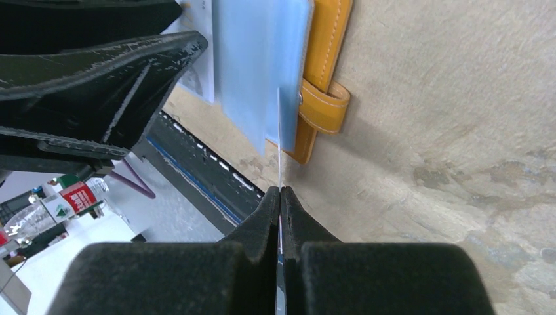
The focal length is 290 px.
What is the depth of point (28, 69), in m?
0.11
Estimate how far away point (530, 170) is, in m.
0.11
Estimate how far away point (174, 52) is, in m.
0.15
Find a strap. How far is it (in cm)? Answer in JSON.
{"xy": [323, 107], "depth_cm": 14.1}
